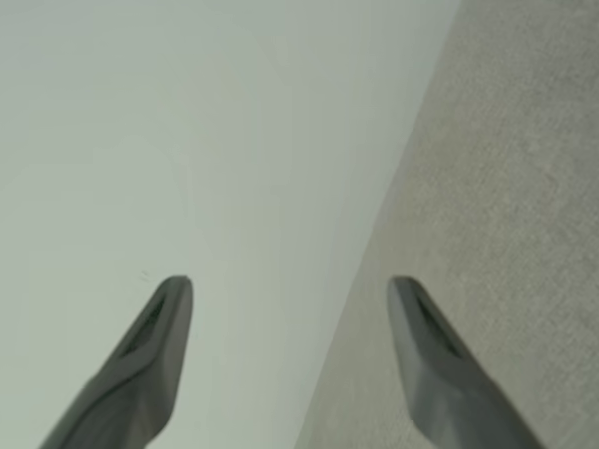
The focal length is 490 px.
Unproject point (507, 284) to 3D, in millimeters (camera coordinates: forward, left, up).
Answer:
(235, -100, -29)

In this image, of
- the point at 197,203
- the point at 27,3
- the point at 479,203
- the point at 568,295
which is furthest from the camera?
the point at 197,203

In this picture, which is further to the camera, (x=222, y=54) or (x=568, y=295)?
(x=222, y=54)

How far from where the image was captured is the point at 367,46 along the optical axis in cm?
58.4

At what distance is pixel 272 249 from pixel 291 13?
0.314 m

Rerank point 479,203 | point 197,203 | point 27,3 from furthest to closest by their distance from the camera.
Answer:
point 197,203, point 27,3, point 479,203

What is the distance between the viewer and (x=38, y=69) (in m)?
0.584

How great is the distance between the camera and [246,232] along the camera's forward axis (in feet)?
2.299

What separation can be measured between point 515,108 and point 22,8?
1.792ft

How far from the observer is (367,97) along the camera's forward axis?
61.2 centimetres

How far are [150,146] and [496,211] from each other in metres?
0.489

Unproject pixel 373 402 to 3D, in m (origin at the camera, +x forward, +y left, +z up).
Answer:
(0.367, -0.057, -0.137)

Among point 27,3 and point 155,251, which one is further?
point 155,251

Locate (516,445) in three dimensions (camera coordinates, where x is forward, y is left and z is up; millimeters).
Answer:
(66, -30, -31)

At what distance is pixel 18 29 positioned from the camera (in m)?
0.561

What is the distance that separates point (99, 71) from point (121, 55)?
34 millimetres

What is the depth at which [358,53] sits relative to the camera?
587 millimetres

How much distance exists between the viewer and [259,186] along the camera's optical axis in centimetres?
66.7

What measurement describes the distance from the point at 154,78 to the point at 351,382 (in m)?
0.422

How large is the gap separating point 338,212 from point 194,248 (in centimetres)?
21.7

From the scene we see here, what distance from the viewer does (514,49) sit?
27.8 cm

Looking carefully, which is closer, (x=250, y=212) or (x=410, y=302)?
(x=410, y=302)

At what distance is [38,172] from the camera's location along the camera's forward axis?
64.8 cm
